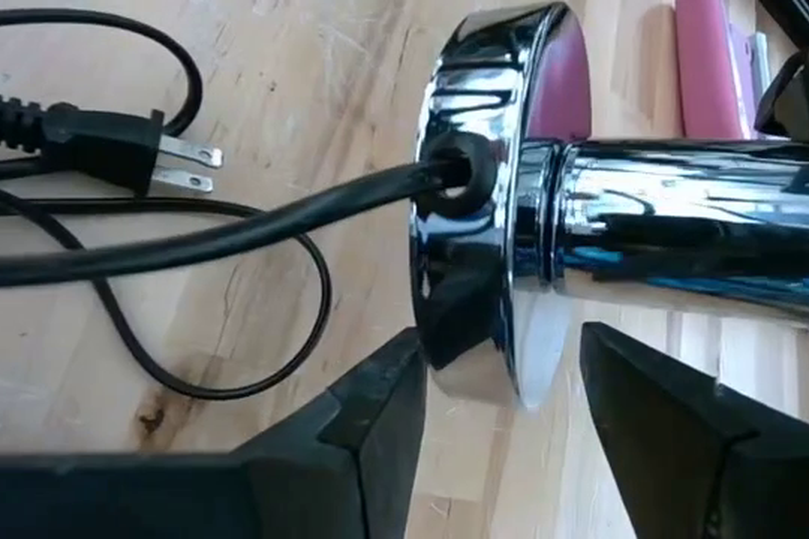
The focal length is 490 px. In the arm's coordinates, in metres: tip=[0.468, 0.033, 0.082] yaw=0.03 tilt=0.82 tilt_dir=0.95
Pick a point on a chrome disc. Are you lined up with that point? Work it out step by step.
Chrome disc: at (504, 360)
Spot straight below the gripper: (499, 352)
Gap right in the picture ≈ -0.007 m
Gap up in the picture ≈ -0.003 m
Picture right, in the arm's axes = (cos(yaw), sin(yaw)) = (cos(0.03), sin(0.03)) = (1.000, 0.030)
Picture up, in the arm's axes = (-sin(yaw), cos(yaw)) = (-0.030, 1.000)
Move = gap right × picture right + gap up × picture up = -0.007 × (1.000, 0.030) + (-0.003) × (-0.030, 1.000) = (-0.007, -0.003) m
Target = tip + move = (0.468, 0.033) + (-0.007, -0.003) = (0.461, 0.030) m
Length of the move = √((-0.007)² + (-0.003)²) = 0.008 m
Lined up (within 0.02 m)? 0.008 < 0.02, so yes
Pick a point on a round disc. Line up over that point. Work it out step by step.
Round disc: at (481, 217)
Spot straight below the gripper: (499, 352)
Gap right in the picture ≈ -0.020 m
Gap up in the picture ≈ 0.022 m
Picture right, in the arm's axes = (cos(yaw), sin(yaw)) = (cos(0.03), sin(0.03)) = (1.000, 0.030)
Picture up, in the arm's axes = (-sin(yaw), cos(yaw)) = (-0.030, 1.000)
Move = gap right × picture right + gap up × picture up = -0.020 × (1.000, 0.030) + 0.022 × (-0.030, 1.000) = (-0.021, 0.021) m
Target = tip + move = (0.468, 0.033) + (-0.021, 0.021) = (0.447, 0.054) m
Length of the move = √((-0.021)² + 0.021²) = 0.030 m
Lined up to begin with (within 0.02 m)? 0.030 ≥ 0.02, so no
